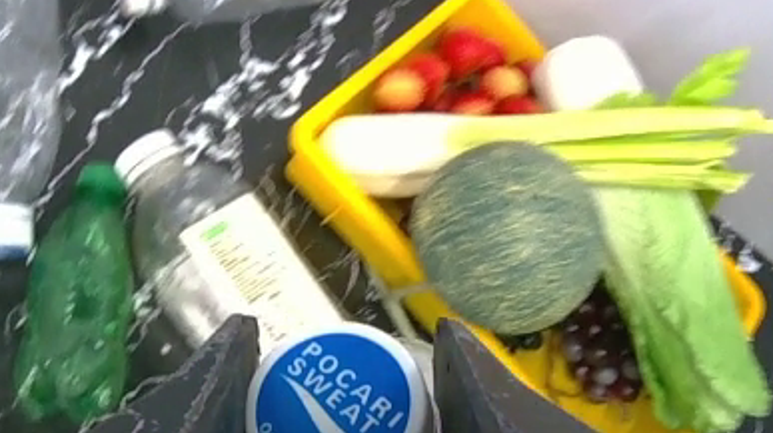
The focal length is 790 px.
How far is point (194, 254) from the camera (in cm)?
45.1
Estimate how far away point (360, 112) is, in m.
0.58
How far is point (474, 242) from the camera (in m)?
0.45
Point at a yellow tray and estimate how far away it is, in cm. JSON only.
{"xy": [366, 220], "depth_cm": 52.2}
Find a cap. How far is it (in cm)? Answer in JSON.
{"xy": [2, 224], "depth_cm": 44.8}
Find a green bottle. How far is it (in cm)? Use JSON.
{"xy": [74, 360], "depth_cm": 42.2}
